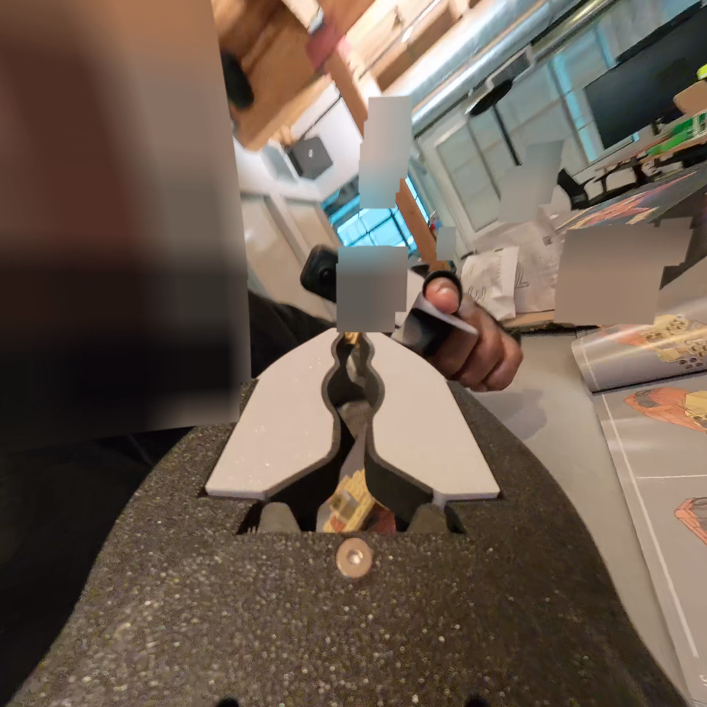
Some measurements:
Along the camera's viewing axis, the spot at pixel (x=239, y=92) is 290.1 cm out.
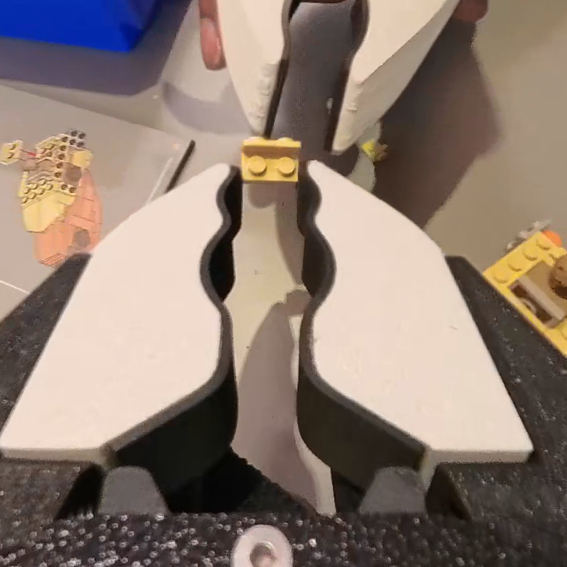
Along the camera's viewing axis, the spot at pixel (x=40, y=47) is 26.7 cm out.
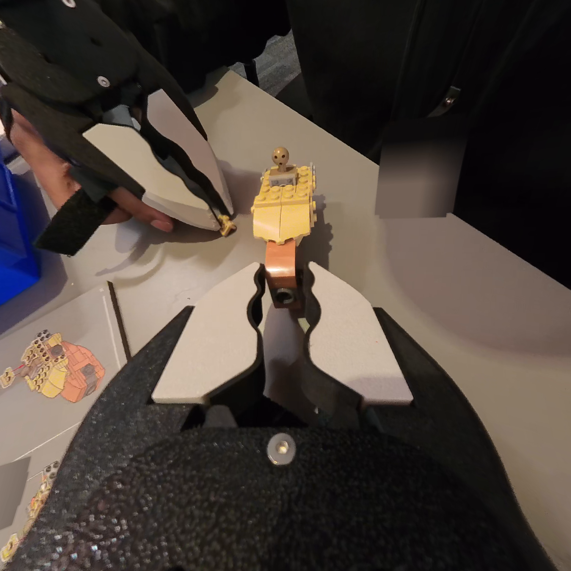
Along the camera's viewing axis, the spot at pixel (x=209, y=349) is 7.5 cm out.
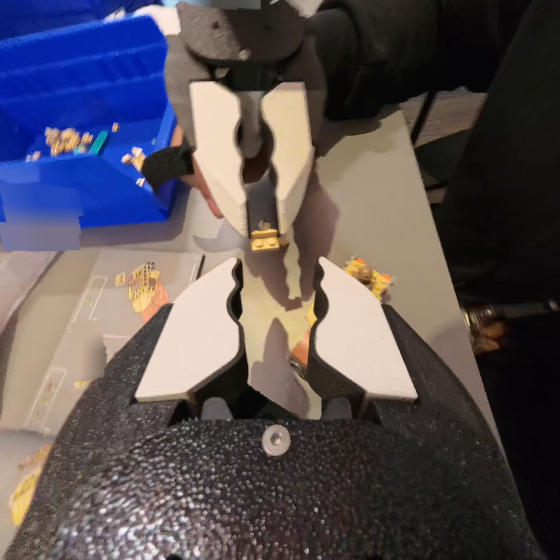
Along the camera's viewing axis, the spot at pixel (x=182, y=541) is 3.7 cm out.
